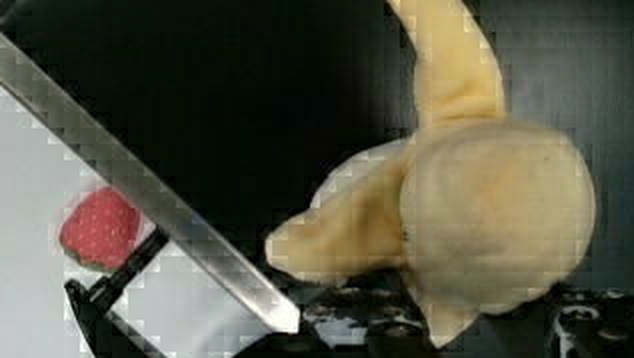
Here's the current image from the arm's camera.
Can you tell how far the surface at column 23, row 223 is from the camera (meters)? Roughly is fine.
approximately 0.44 meters
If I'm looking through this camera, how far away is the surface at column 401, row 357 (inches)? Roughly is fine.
approximately 4 inches
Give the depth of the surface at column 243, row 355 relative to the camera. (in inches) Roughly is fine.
approximately 4 inches
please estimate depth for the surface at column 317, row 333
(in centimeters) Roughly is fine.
approximately 12 centimeters
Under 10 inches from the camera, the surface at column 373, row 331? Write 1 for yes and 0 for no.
1
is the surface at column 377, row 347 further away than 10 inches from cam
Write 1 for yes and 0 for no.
0
